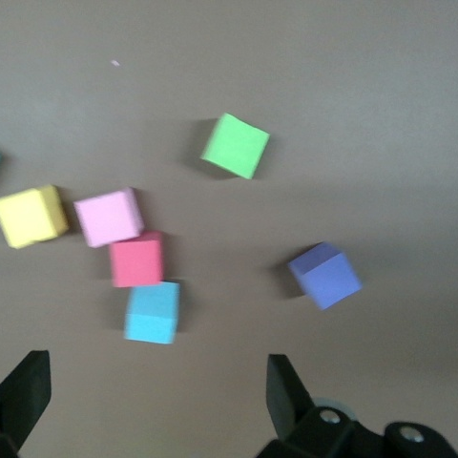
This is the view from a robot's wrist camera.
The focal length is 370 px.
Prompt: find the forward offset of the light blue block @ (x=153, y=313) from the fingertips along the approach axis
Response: 30.5 centimetres

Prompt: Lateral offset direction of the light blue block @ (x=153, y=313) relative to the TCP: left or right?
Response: left

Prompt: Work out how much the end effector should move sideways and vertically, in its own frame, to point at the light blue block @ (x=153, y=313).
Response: 2.8 centimetres to the left, 6.8 centimetres down

